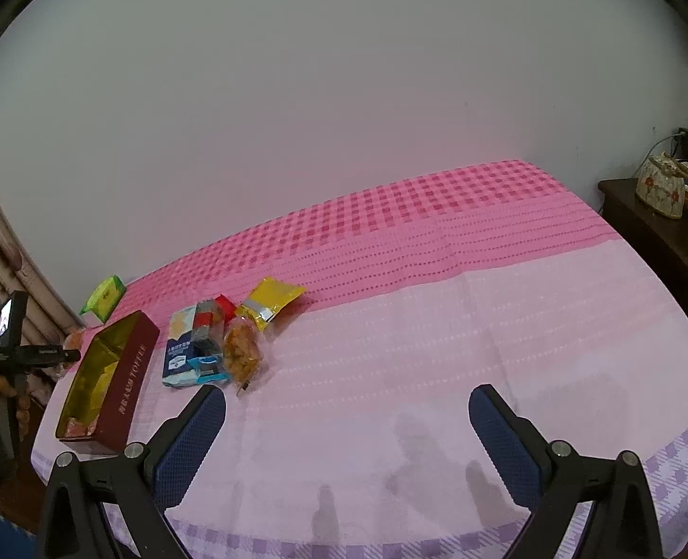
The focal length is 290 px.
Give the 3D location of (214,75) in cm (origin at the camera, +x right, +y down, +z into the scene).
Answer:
(-23.2, -37.4, 39.4)

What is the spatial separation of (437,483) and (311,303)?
240 millimetres

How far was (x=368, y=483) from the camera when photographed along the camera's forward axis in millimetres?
170

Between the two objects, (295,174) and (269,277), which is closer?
(269,277)

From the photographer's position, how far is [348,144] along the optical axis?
491mm

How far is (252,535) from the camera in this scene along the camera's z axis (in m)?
0.152

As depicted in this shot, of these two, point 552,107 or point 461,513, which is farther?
point 552,107

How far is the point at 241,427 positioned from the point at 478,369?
0.220 metres

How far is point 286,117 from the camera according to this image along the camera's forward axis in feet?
1.502

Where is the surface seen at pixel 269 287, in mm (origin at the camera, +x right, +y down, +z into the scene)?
(-95, 10, 362)

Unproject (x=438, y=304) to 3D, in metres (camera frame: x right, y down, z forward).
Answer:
(0.094, 0.024, 0.278)

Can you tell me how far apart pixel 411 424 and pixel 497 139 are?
20.82 inches

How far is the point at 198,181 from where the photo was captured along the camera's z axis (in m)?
0.525

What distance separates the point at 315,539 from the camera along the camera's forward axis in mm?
143

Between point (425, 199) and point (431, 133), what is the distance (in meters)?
0.147

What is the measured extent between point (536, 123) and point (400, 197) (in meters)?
0.340

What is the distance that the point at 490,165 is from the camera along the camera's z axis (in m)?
0.482

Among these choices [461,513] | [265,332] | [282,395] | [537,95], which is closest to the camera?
[461,513]

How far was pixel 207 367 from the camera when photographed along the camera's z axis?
284mm

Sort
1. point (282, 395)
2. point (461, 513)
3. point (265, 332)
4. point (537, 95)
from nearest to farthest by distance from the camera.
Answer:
point (461, 513)
point (282, 395)
point (265, 332)
point (537, 95)

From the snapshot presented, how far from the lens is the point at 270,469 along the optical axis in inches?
7.81

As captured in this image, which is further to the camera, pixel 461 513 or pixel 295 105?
pixel 295 105

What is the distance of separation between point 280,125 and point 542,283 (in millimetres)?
477
